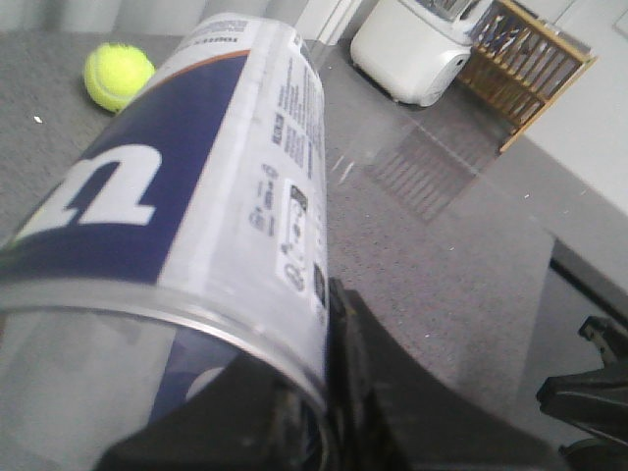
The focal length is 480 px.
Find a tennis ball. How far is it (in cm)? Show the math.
Pixel: (119, 69)
Edges: (92, 98), (136, 47)
Size in the image = sqrt((136 - 92)^2 + (98 - 47)^2) = 67 px
Actual size: about 6.7 cm
Distance from the camera = focal length * actual size / size in the image = 480 * 6.7 / 67 = 48.0 cm
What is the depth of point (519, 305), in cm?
62.6
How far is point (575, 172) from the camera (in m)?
1.208
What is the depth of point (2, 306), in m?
0.081
